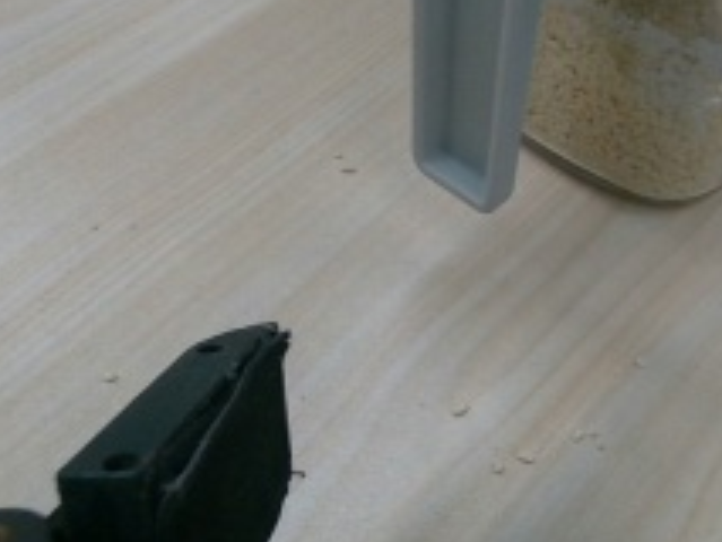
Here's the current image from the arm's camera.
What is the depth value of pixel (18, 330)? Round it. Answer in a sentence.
It's about 17 cm away.
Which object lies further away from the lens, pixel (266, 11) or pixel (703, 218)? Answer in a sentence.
That's pixel (266, 11).
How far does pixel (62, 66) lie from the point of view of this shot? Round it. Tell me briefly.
Approximately 22 cm.
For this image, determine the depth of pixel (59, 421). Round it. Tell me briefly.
Close to 15 cm.
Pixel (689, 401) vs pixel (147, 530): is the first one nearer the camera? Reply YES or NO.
NO
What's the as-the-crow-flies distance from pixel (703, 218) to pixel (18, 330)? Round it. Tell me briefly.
About 15 cm apart.
